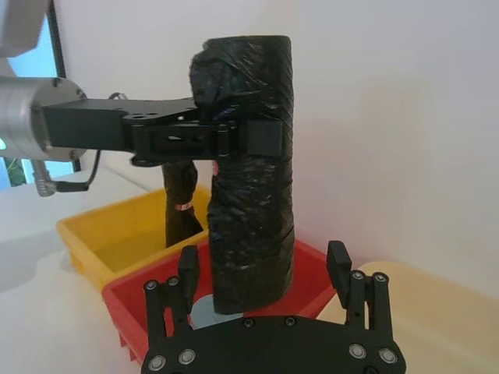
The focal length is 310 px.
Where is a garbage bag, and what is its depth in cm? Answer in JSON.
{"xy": [242, 74], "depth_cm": 14.7}
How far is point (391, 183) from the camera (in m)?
0.370
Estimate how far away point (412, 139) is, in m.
0.340
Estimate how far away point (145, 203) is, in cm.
53.7
